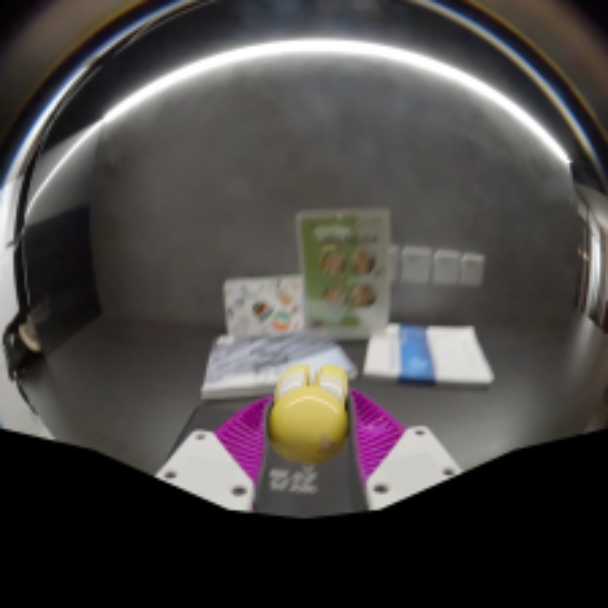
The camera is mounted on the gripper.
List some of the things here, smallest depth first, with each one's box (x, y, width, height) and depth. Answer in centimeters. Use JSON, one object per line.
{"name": "white and blue book", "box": [201, 334, 157, 65], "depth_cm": 48.6}
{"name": "white and blue book", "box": [364, 323, 130, 62], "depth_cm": 49.1}
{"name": "green and white sign", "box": [299, 209, 92, 130], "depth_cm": 53.9}
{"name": "white wall socket", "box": [461, 252, 25, 36], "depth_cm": 58.3}
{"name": "white wall socket", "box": [432, 250, 29, 35], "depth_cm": 59.7}
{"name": "white wall socket", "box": [402, 247, 30, 35], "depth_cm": 60.1}
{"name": "white patterned card", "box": [225, 274, 79, 63], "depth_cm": 63.4}

